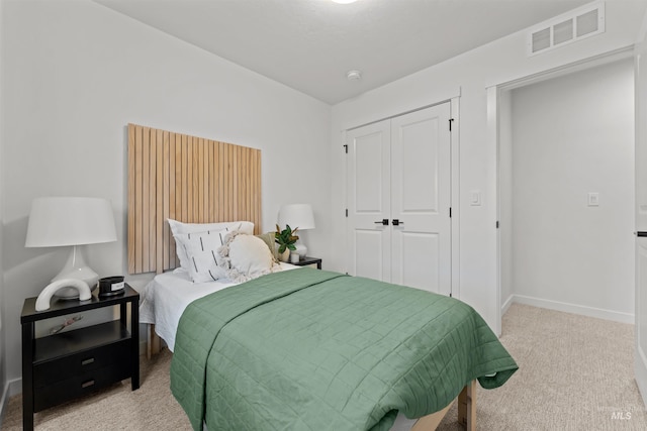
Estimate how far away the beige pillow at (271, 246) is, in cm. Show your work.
Edges: (271, 232), (276, 262)
True span: about 28.2 cm
Span in the image = sqrt((276 - 271)^2 + (262 - 232)^2) = 30 px
Focal length: about 280 px
Distance = focal length * true span / span in the image = 280 * 28.2 / 30 = 263.2 cm
